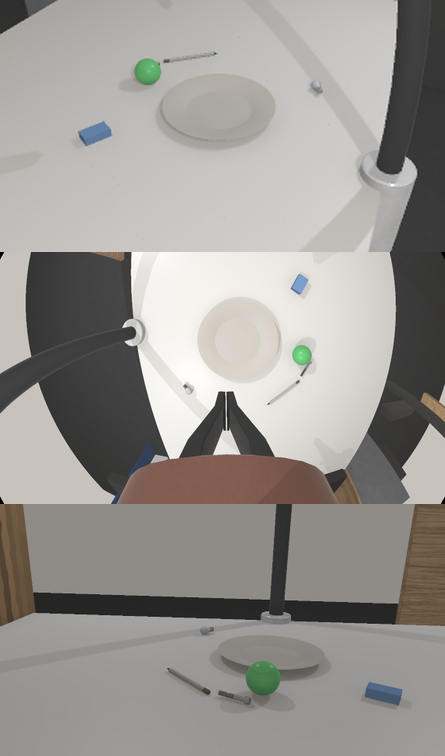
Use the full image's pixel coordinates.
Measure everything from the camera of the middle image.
Does the bulb seen at [187, 389] or the ball seen at [301, 354] sit farther from the camera?
The bulb.
What is the depth value of the block seen at [299, 284]?
Around 33.1 centimeters.
How far away does the bolt seen at [306, 368] sit from the point where this was shot?
Around 42.1 centimeters.
